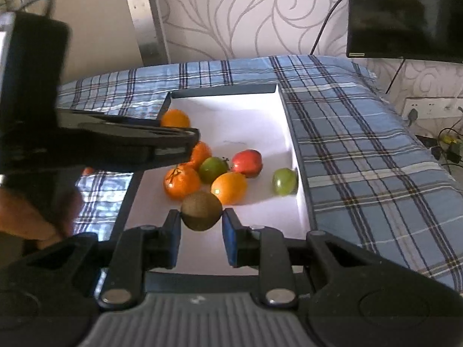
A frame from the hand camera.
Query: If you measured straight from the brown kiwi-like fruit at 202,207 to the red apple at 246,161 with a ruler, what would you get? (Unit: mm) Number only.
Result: 174
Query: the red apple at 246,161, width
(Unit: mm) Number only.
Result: 32
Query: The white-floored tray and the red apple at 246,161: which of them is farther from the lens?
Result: white-floored tray
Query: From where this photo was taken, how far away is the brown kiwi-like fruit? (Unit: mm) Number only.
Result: 127
